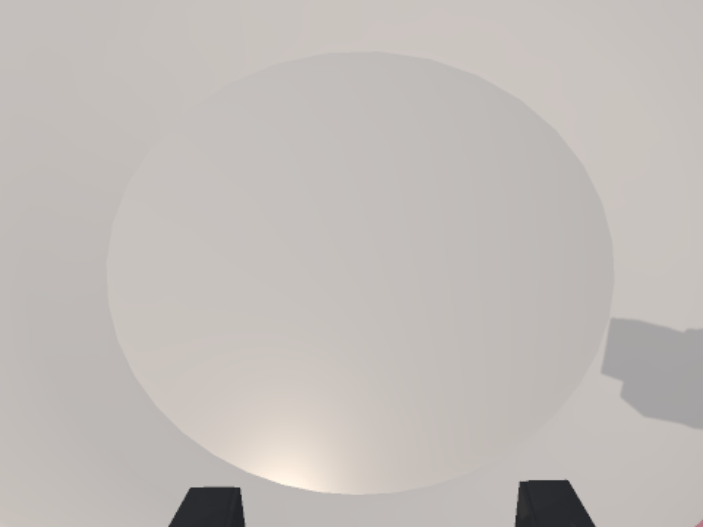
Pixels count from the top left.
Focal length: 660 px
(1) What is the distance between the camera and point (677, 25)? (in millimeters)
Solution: It's 145 millimeters away.
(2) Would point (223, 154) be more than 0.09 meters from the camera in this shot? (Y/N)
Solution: Y
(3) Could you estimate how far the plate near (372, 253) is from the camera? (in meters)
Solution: Its depth is about 0.19 meters.
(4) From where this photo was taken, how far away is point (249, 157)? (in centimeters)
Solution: 17 centimeters, roughly.
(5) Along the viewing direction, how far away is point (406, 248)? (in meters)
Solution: The depth is 0.18 meters.
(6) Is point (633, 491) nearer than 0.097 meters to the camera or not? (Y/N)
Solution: N
